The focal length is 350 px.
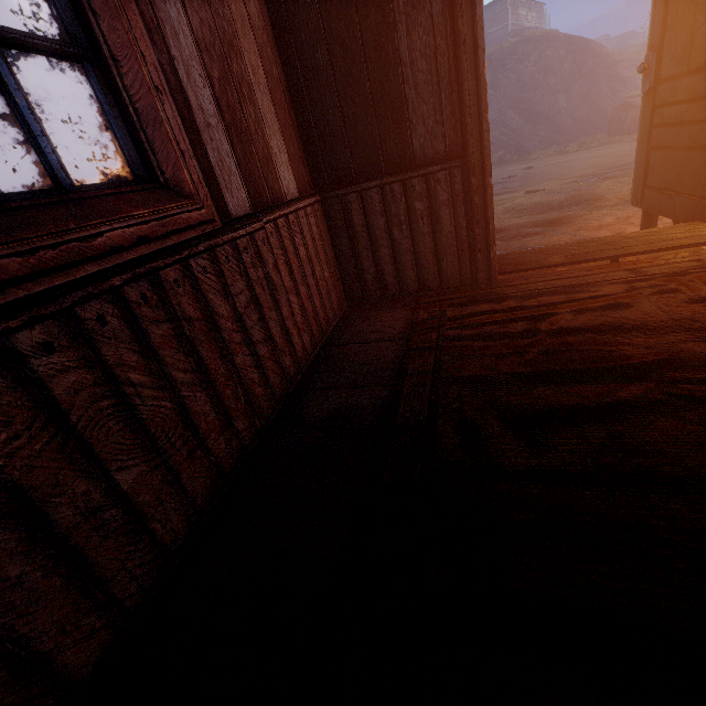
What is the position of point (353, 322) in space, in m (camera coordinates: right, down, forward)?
(0.00, -0.22, 2.50)

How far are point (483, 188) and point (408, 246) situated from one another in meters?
0.58

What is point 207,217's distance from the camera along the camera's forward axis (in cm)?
130

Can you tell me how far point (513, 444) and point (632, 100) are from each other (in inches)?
1120

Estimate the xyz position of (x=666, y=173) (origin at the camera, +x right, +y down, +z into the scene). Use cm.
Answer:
(253, -144, 284)

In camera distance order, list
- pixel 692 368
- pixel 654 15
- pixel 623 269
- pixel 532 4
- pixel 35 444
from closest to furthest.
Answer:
1. pixel 35 444
2. pixel 692 368
3. pixel 623 269
4. pixel 654 15
5. pixel 532 4

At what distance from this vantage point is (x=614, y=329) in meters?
1.62

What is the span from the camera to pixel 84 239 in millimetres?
873

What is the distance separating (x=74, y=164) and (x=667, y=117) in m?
31.5

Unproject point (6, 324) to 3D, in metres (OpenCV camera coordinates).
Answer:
(-0.73, -0.06, 0.75)

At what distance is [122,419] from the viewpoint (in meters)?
0.97

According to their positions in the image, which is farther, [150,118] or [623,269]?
[623,269]

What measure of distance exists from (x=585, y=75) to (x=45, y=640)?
38.8 metres

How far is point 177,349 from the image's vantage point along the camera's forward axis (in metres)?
1.17

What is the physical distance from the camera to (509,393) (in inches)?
54.7

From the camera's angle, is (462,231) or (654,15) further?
(654,15)

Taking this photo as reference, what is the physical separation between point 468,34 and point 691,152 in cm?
196

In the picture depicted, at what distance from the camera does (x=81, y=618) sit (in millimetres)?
831

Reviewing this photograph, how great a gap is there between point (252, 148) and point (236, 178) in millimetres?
268

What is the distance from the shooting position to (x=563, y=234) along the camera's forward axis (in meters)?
6.38

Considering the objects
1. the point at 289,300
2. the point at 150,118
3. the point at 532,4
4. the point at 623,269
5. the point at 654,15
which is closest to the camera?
the point at 150,118

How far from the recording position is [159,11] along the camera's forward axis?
4.20 feet

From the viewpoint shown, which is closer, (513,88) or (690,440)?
(690,440)
